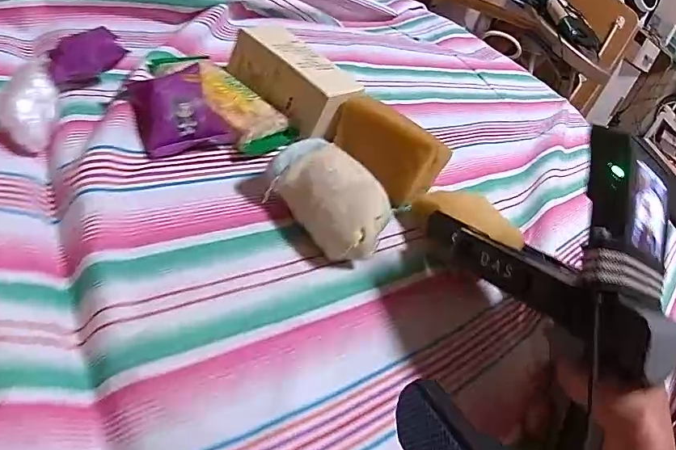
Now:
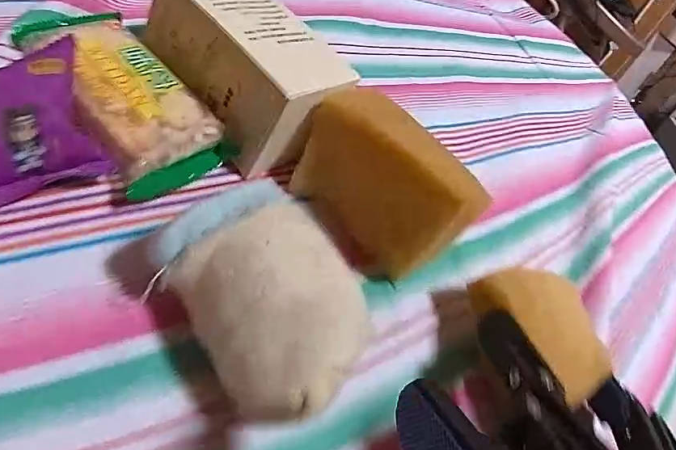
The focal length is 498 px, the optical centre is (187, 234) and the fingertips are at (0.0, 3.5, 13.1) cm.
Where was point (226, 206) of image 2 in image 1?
[306, 146]
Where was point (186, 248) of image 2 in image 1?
[289, 165]
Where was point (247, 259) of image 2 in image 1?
[324, 167]
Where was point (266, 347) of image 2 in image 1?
[340, 207]
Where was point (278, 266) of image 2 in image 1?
[339, 170]
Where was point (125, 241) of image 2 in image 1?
[244, 177]
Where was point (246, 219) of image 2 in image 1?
[320, 150]
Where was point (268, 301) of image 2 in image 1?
[339, 185]
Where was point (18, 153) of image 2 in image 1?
[181, 124]
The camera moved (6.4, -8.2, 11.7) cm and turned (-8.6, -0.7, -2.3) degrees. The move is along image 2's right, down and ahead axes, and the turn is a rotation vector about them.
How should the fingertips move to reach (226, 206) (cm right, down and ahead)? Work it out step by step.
In image 1: (306, 146)
Lens distortion: small
Corrected for the turn = (306, 146) rotated by (8.6, 0.7, 2.3) degrees = (322, 71)
Disparity in y = 71 - 206 = -135 px
Pixels from centre = 71 - 234 = -163 px
Depth = (focal length * move down - pixels from centre * move ahead) / disparity = (498 * (-8.2) - (-163) * 11.7) / (-135) = (-4083.6 - (-1907.1)) / (-135) = -2176.5 / (-135) = 16.1 cm
Right of the camera = (x - centre x) * depth / focal length = (226 - 187) * 16.1 / 498 = 1.3 cm
Down from the camera = (y - centre y) * depth / focal length = (206 - 234) * 16.1 / 498 = -0.9 cm
Offset = (right, down, depth) - fingertips = (1.3, -0.9, 16.1) - (0.0, 3.5, 13.1) = (1.3, -4.4, 3.0) cm
Between the fingers? no
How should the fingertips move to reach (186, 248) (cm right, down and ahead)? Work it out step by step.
In image 1: (289, 165)
Lens distortion: small
Corrected for the turn = (289, 165) rotated by (8.6, 0.7, 2.3) degrees = (303, 91)
Disparity in y = 91 - 248 = -157 px
Pixels from centre = 91 - 234 = -143 px
Depth = (focal length * move down - pixels from centre * move ahead) / disparity = (498 * (-8.2) - (-143) * 11.7) / (-157) = (-4083.6 - (-1673.1)) / (-157) = -2410.5 / (-157) = 15.4 cm
Right of the camera = (x - centre x) * depth / focal length = (186 - 187) * 15.4 / 498 = 0.0 cm
Down from the camera = (y - centre y) * depth / focal length = (248 - 234) * 15.4 / 498 = 0.4 cm
Offset = (right, down, depth) - fingertips = (0.0, 0.4, 15.4) - (0.0, 3.5, 13.1) = (0.0, -3.1, 2.3) cm
Between the fingers? no
